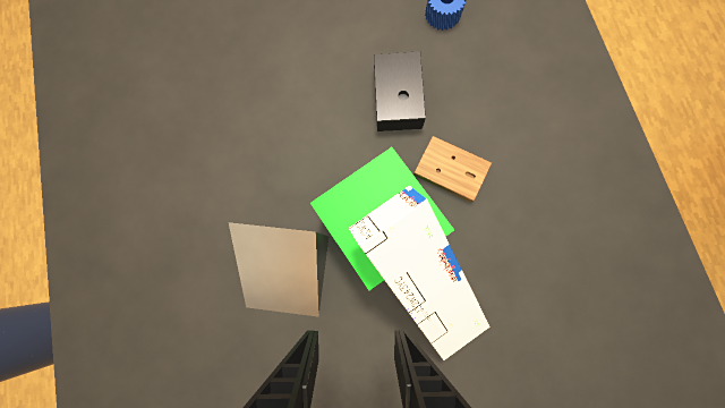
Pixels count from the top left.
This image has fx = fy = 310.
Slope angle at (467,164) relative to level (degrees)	0 degrees
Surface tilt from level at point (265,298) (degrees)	39 degrees
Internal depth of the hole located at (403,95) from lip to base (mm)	7 mm
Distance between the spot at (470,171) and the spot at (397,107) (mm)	93 mm
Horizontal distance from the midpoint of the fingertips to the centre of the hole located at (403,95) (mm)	196 mm
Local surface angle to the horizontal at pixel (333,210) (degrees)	0 degrees
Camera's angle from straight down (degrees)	10 degrees
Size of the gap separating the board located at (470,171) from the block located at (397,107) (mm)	14 mm
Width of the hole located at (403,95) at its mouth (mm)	10 mm
